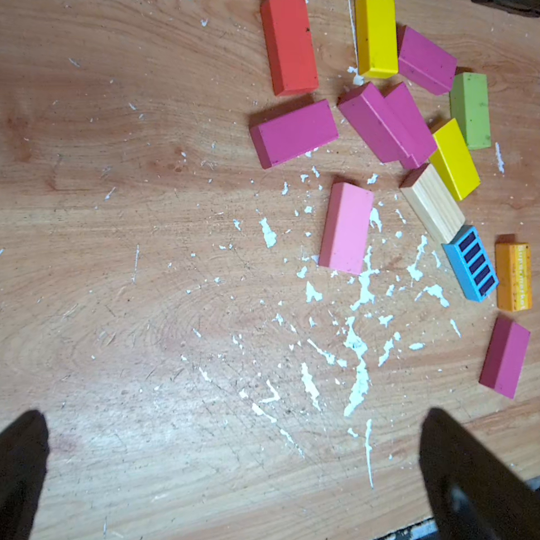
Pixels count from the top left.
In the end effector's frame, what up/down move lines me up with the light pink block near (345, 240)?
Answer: Down 0.049 metres
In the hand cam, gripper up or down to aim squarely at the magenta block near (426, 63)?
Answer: Up
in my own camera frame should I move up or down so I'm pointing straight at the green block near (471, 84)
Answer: Up
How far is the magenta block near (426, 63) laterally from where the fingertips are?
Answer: Right 0.156 metres
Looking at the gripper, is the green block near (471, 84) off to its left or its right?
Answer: Right
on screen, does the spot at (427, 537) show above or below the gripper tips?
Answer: Below
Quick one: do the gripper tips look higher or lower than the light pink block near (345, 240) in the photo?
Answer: Lower
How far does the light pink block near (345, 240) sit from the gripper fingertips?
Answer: 0.197 metres
